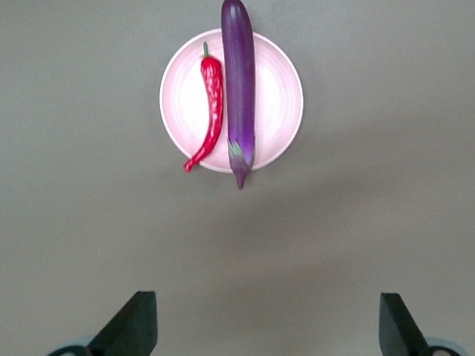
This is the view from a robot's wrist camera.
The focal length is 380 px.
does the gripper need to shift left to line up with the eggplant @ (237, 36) Yep.
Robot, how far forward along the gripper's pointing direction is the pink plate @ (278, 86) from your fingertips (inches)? 15.2 in ahead.
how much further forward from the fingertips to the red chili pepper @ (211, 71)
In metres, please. It's 0.358 m.
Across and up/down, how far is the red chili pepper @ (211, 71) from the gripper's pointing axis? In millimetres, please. The gripper should go 101 mm to the left and 148 mm up.
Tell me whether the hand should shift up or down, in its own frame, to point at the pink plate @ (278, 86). To aim directly at the pink plate @ (278, 86), the end effector must shift, in its own frame, up.
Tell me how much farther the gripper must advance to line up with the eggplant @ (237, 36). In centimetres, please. That'd be 32.9 cm.
